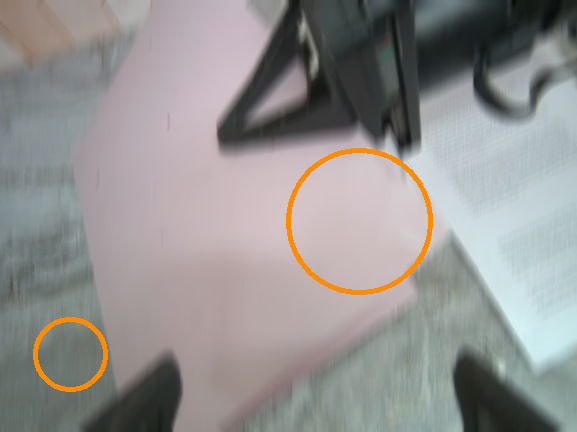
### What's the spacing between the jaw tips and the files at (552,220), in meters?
0.286 m.

